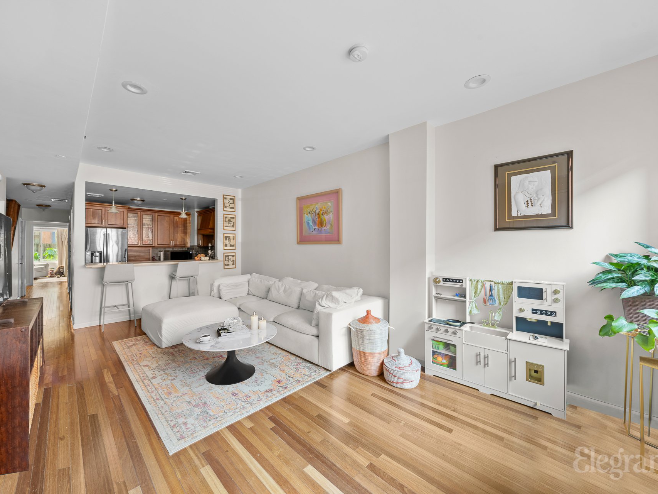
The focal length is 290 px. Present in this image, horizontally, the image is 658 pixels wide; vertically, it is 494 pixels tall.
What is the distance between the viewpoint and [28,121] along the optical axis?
2123 mm

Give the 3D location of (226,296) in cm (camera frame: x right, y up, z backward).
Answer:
(-173, -83, -475)

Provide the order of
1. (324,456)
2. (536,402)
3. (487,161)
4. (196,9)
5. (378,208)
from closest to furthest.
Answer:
(196,9) → (324,456) → (536,402) → (487,161) → (378,208)

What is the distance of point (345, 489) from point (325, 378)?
4.26 ft

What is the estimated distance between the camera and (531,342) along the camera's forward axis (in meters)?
2.34

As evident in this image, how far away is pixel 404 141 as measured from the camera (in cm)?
318

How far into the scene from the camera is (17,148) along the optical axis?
270 centimetres

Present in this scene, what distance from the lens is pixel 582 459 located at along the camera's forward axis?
6.01ft

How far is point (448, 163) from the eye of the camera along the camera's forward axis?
3076 mm

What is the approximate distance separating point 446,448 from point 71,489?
221 centimetres

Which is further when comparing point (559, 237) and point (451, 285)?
point (451, 285)

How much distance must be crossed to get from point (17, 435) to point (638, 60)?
4.82 metres

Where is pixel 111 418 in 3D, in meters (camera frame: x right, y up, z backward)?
(-1.66, -1.30, -2.11)

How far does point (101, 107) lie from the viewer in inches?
95.8

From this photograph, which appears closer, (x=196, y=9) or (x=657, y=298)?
(x=196, y=9)

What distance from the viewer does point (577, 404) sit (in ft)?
7.89

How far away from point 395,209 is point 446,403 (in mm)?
1949

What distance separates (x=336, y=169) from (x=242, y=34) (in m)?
2.57

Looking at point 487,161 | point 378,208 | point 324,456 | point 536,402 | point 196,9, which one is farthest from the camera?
point 378,208

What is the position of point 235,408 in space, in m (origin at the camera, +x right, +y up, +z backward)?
(-0.77, -1.32, -2.30)

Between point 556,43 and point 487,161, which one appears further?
point 487,161

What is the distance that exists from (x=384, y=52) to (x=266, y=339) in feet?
8.46

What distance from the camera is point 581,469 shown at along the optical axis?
1753 mm
